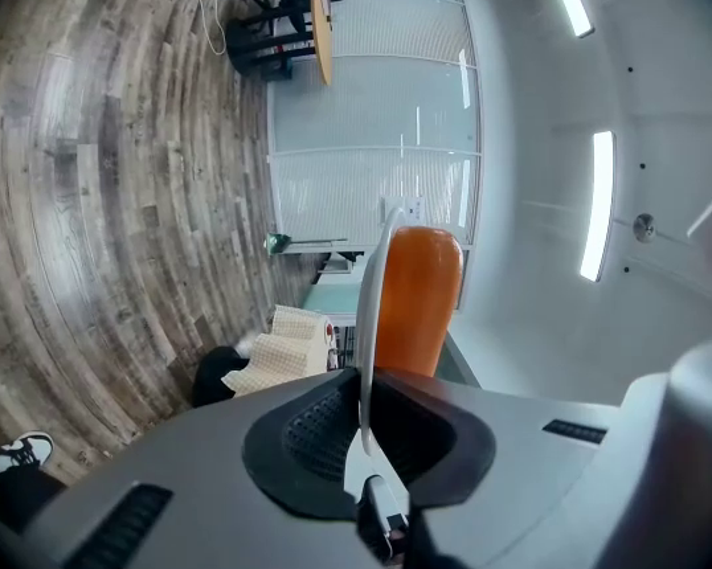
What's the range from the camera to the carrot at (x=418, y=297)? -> 107 mm.
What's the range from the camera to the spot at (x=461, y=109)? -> 1453 mm.
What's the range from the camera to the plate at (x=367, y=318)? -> 99 mm.
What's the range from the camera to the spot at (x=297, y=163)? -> 1755 mm.
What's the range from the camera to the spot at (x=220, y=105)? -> 889 mm.
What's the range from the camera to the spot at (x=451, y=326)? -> 2324 mm.
